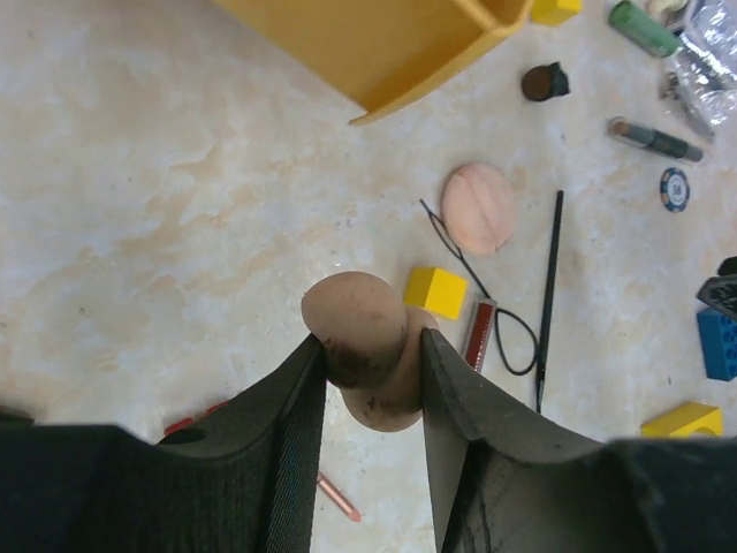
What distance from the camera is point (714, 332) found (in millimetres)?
444

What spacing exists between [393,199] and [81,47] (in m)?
0.18

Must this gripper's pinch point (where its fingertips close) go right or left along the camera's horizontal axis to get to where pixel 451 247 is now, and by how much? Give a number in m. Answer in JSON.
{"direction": "right", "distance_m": 0.053}

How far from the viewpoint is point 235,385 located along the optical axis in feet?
0.85

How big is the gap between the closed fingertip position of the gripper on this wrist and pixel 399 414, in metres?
0.02

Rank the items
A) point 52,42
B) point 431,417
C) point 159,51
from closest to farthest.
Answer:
point 431,417, point 52,42, point 159,51

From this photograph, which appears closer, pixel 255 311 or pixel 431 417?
pixel 431 417

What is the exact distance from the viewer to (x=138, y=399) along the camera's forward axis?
0.24 m

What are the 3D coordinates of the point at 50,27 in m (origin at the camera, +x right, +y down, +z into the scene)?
(-0.143, -0.112, 0.223)

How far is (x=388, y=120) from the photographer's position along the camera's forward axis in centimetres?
30.3

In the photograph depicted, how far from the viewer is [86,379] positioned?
229mm

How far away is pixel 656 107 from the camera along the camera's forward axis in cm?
42.8

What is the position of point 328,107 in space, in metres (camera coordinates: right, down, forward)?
(-0.023, -0.097, 0.285)

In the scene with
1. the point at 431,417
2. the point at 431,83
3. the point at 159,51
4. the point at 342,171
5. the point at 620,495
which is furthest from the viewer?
the point at 342,171

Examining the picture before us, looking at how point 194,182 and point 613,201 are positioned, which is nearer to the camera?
point 194,182

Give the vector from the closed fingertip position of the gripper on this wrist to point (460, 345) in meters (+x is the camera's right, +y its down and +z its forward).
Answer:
(0.058, 0.026, 0.178)

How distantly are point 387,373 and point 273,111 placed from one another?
0.19m

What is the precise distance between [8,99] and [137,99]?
0.170 ft

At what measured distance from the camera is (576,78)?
1.251 feet

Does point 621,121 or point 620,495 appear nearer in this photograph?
point 620,495

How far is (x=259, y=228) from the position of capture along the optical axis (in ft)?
0.87

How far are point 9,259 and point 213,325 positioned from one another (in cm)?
9.2

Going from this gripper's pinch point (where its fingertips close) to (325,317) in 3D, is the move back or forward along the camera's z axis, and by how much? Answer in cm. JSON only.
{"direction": "back", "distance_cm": 1.9}

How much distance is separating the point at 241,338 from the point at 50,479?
9.24 inches

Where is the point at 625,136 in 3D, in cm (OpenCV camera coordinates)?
(20.7, -11.2, 39.5)

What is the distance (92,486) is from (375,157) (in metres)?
0.28

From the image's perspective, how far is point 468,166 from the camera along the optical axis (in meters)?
0.32
